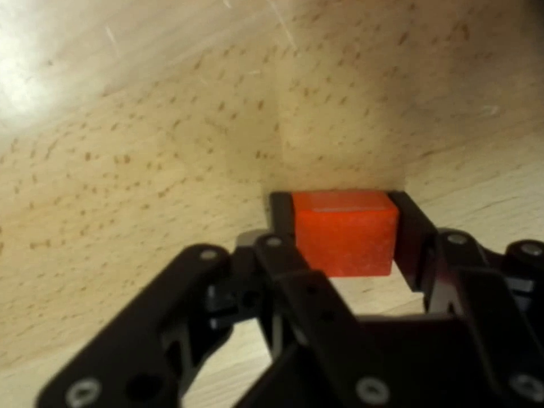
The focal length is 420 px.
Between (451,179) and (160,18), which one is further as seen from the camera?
(451,179)

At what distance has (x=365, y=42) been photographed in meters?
0.14

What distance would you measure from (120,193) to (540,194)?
0.16m

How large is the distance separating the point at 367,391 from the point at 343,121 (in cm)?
10.3

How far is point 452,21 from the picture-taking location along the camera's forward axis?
138 mm

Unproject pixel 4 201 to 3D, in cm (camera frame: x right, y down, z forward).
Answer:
(-10.0, -0.1, 15.7)

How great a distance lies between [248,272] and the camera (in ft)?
0.39

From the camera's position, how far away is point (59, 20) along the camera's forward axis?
13.4 cm

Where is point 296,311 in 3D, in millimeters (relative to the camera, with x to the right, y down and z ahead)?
(5, 23, 87)

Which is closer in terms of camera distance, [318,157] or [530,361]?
[530,361]

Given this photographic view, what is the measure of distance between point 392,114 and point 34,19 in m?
0.12

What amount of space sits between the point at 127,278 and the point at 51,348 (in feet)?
0.17

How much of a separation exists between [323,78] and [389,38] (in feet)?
0.08

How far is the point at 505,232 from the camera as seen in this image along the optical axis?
170mm

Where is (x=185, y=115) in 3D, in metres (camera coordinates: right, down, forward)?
(-0.031, -0.031, 0.147)

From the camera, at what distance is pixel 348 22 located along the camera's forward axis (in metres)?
0.14

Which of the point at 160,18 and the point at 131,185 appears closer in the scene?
the point at 160,18

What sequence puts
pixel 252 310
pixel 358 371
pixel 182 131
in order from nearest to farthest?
pixel 358 371 → pixel 252 310 → pixel 182 131

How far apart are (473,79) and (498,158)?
0.03 meters

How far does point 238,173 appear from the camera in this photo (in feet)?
0.51

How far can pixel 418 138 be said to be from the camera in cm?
15.3

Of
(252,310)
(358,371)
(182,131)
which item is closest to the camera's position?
(358,371)

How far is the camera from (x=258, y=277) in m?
0.12
